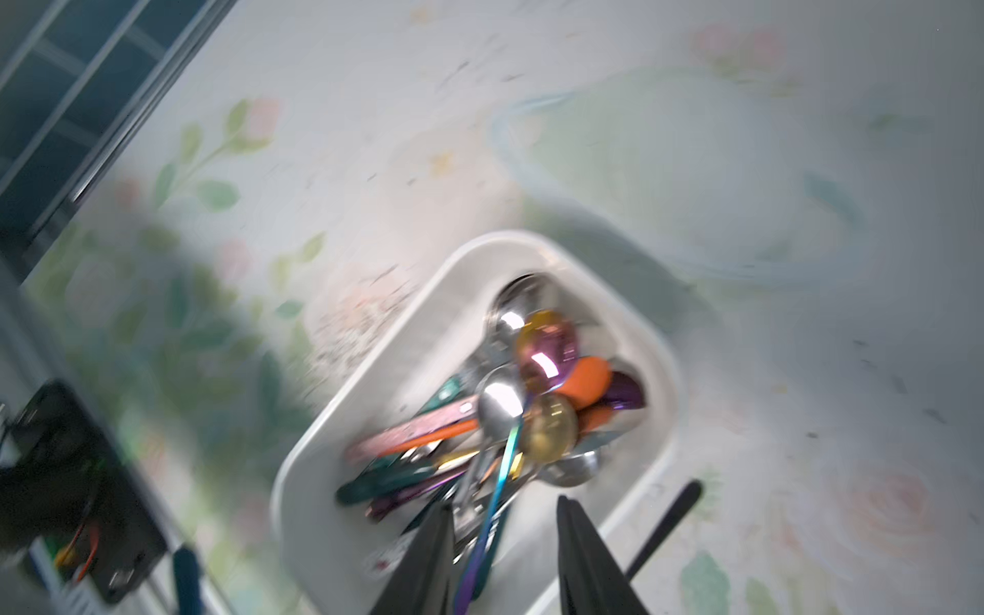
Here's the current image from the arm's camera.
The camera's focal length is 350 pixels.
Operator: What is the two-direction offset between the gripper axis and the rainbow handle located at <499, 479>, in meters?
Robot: 0.001 meters to the right, 0.106 meters down
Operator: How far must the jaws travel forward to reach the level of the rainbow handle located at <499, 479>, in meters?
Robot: ~0.098 meters
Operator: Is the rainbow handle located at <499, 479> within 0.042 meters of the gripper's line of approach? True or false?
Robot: False
